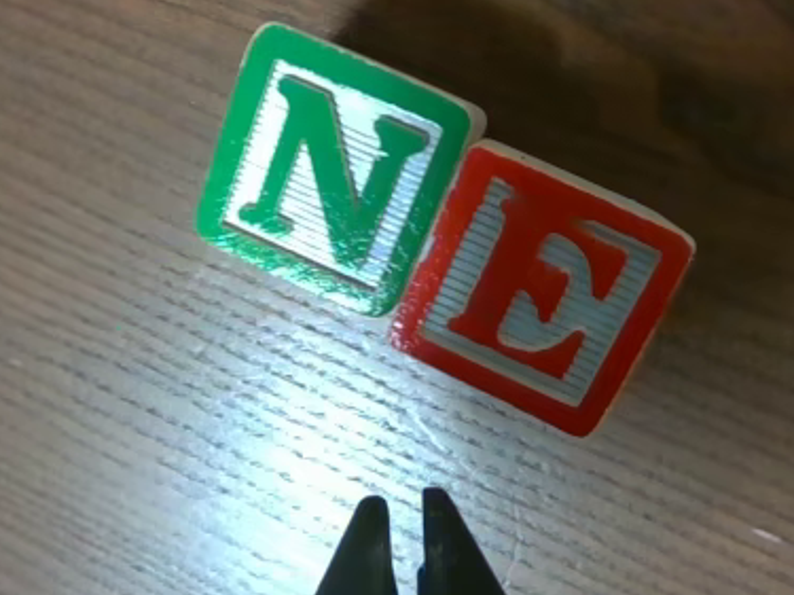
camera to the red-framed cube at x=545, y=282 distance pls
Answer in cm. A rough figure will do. 9 cm
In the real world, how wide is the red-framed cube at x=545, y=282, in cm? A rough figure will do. 3 cm
